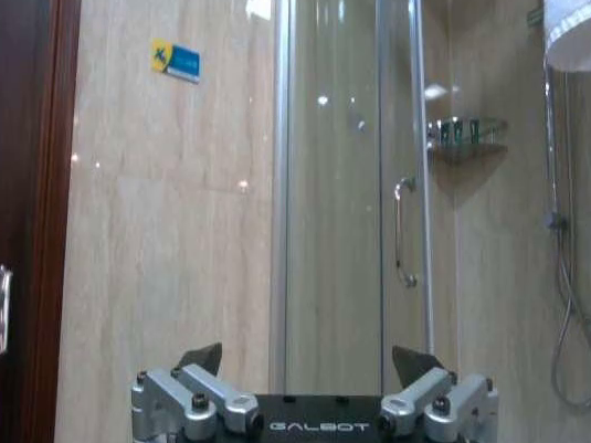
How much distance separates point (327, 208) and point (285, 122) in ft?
0.864

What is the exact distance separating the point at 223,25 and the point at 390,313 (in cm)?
75.5

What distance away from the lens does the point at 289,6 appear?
1.114m

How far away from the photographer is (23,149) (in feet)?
2.697

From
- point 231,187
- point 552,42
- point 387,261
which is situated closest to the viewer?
point 552,42

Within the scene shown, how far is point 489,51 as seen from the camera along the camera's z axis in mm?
1466

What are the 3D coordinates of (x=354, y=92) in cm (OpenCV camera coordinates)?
(13.9, -23.3, 86.7)

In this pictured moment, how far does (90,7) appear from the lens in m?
0.851

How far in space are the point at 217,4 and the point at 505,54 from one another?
1.110 m

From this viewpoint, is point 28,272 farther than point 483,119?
No

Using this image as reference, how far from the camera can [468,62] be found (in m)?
1.539

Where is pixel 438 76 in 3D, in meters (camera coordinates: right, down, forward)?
(0.614, -0.469, 1.564)

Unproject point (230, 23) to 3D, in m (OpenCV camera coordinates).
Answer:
(-0.190, -0.428, 1.039)

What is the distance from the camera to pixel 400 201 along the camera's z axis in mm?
689

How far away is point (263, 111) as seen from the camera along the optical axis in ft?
3.493

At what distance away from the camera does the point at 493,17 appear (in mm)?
1465

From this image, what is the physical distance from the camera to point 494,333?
4.423ft

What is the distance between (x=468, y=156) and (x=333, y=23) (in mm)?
792

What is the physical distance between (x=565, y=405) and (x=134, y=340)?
4.314 feet

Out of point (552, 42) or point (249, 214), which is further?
point (249, 214)

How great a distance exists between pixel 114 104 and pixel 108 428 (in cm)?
56.5

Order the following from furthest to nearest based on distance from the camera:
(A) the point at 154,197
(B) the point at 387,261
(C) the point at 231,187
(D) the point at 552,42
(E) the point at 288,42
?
(E) the point at 288,42, (C) the point at 231,187, (A) the point at 154,197, (B) the point at 387,261, (D) the point at 552,42

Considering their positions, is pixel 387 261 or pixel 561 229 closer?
pixel 387 261
